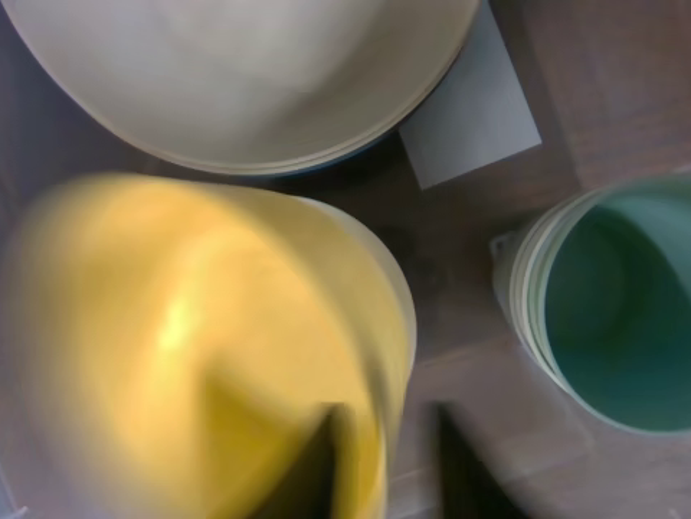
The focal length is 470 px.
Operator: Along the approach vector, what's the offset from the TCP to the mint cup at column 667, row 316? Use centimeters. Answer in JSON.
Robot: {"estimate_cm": 8.8}
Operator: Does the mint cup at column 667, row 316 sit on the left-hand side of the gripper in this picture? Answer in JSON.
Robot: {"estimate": false}
